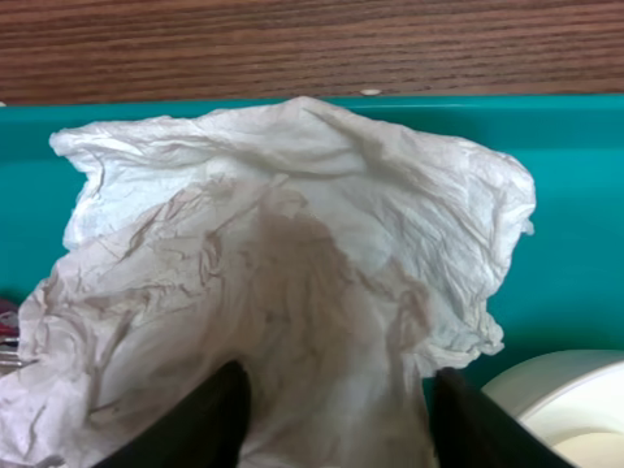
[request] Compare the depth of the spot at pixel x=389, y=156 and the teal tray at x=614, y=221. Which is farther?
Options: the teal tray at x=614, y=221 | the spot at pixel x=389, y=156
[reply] the teal tray at x=614, y=221
